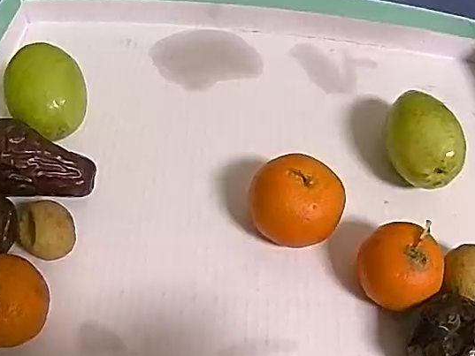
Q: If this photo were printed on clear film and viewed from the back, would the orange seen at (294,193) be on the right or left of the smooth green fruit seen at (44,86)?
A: Left
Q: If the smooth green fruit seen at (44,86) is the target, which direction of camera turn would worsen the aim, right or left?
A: Right
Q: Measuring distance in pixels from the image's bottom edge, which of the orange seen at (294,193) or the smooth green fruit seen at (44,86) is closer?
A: The orange
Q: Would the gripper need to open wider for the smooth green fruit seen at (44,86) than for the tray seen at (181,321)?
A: No
